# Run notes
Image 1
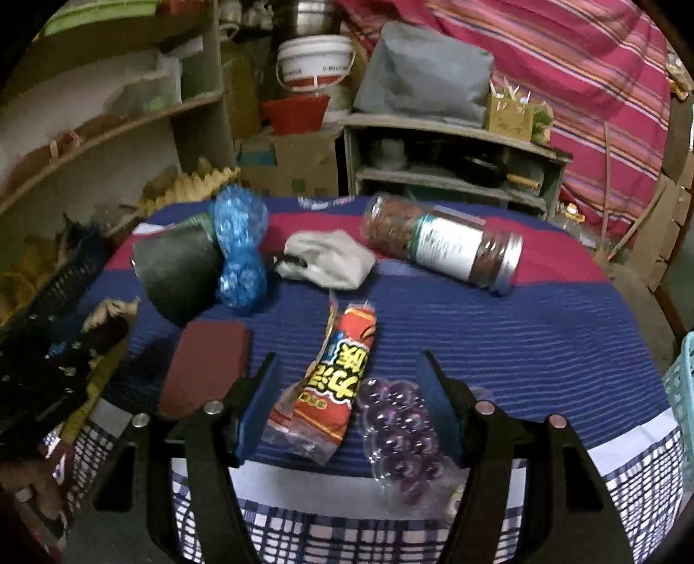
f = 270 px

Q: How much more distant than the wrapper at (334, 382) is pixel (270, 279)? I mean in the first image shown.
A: 3.8 inches
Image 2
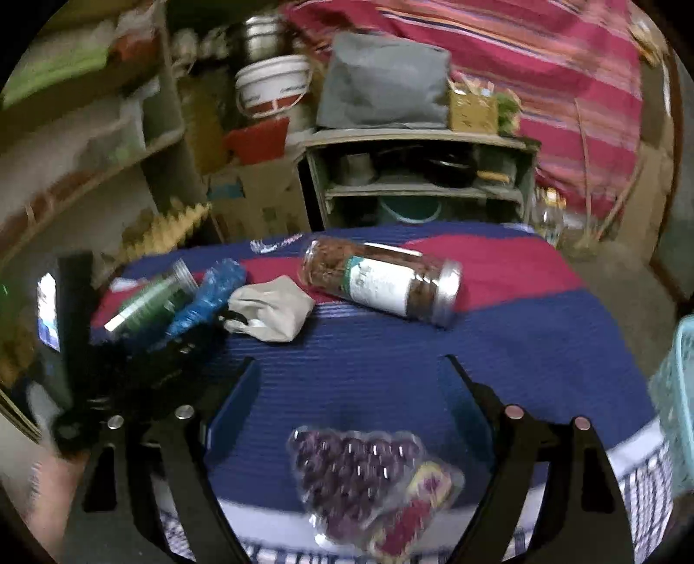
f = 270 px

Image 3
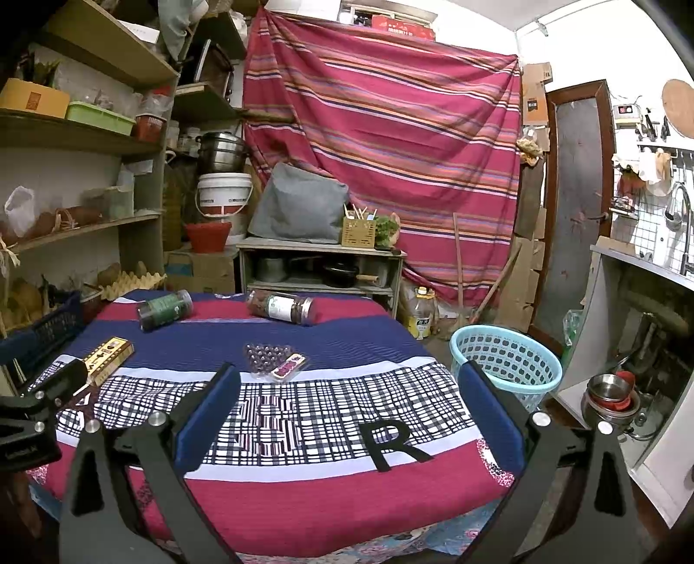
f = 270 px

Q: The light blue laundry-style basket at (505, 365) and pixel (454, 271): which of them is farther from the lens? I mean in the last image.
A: pixel (454, 271)
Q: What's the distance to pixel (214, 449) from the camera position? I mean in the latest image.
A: 8.8 inches
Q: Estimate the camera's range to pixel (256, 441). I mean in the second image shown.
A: 6.5 inches
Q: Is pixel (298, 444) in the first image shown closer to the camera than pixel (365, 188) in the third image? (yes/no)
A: yes
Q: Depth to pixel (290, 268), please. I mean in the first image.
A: 9.1 inches
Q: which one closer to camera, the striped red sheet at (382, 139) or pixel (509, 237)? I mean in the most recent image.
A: the striped red sheet at (382, 139)
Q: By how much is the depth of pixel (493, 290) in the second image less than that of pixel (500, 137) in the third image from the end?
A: 15.2 inches
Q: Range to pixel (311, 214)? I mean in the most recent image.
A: 46.9 inches
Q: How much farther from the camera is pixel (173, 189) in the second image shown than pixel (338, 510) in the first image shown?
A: 24.9 inches
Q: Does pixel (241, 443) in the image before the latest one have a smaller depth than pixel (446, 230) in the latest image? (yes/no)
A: yes
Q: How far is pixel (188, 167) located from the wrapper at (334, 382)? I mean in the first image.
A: 38.6 inches
